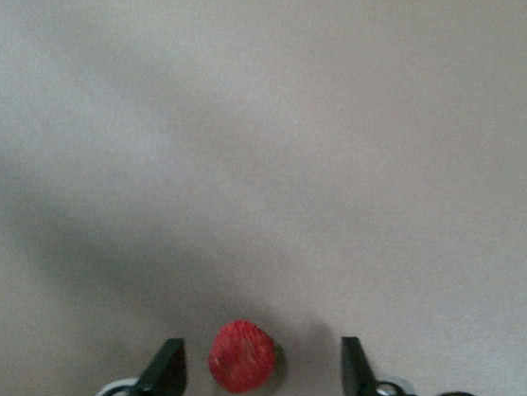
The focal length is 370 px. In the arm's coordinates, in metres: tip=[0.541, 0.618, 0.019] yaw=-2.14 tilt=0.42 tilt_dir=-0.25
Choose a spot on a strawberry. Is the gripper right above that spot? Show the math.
Strawberry: at (242, 355)
Where the gripper would land: (264, 351)
Gap right in the picture ≈ -0.010 m
Gap up in the picture ≈ -0.001 m
Picture right, in the arm's axes = (cos(yaw), sin(yaw)) = (cos(-2.14), sin(-2.14)) = (-0.539, -0.842)
Picture up, in the arm's axes = (-sin(yaw), cos(yaw)) = (0.842, -0.539)
Move = gap right * picture right + gap up * picture up = -0.010 * (-0.539, -0.842) + (-0.001) * (0.842, -0.539) = (0.005, 0.009) m
New position = tip + move = (0.541, 0.618) + (0.005, 0.009) = (0.546, 0.627) m
Length of the move = sqrt(0.005^2 + 0.009^2) = 0.010 m
Lined up (within 0.02 m)? 0.010 < 0.02, so yes
